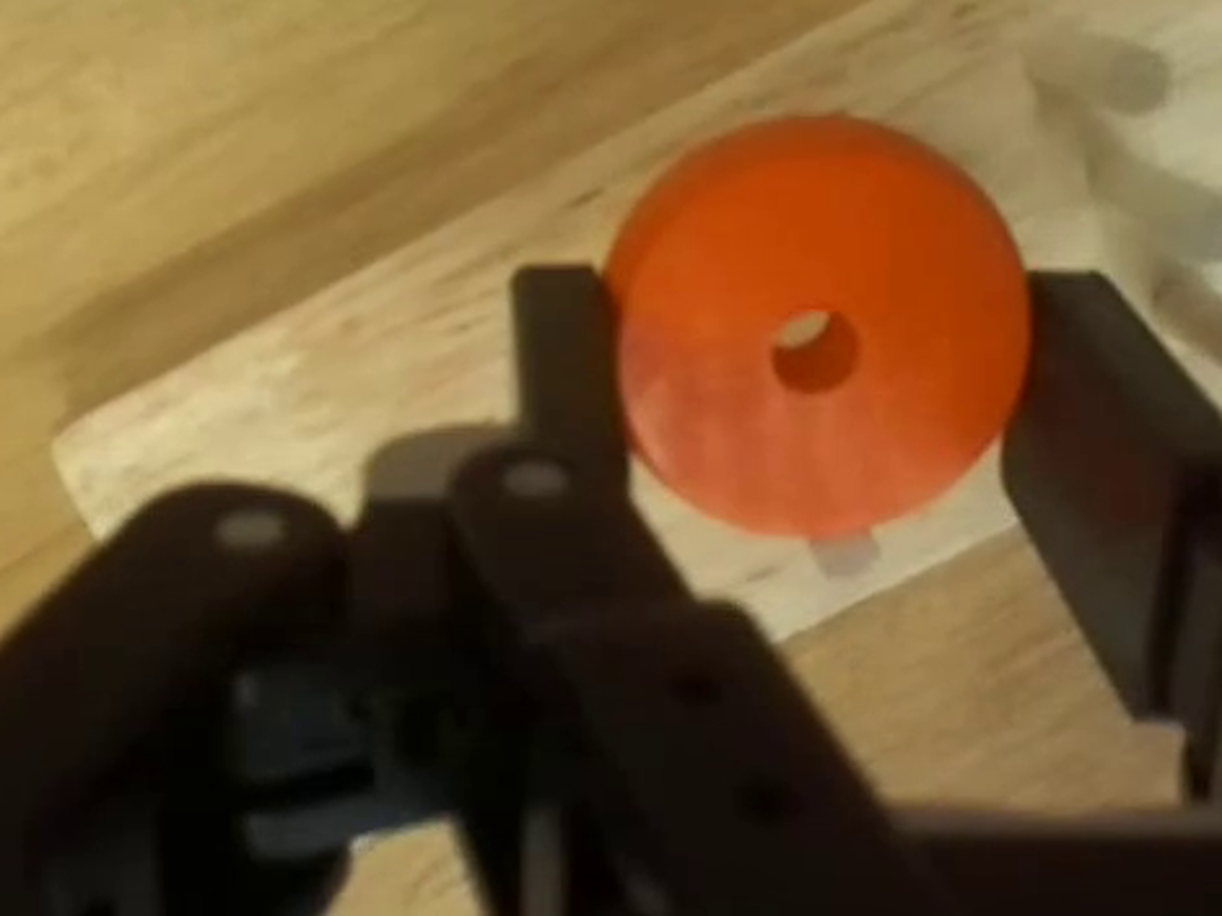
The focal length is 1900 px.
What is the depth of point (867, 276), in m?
0.16
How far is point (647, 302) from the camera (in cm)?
15.8
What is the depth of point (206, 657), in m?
0.11
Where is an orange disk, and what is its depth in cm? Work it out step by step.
Position in the image: (818, 260)
Edge pixels: (682, 154), (942, 495)
Size in pixels = √((942 - 682)² + (495 - 154)²) = 429 px
Real size ≈ 3.7 cm
Depth = focal length × real size / size in pixels = 1900 × 3.7 / 429 = 16.4 cm
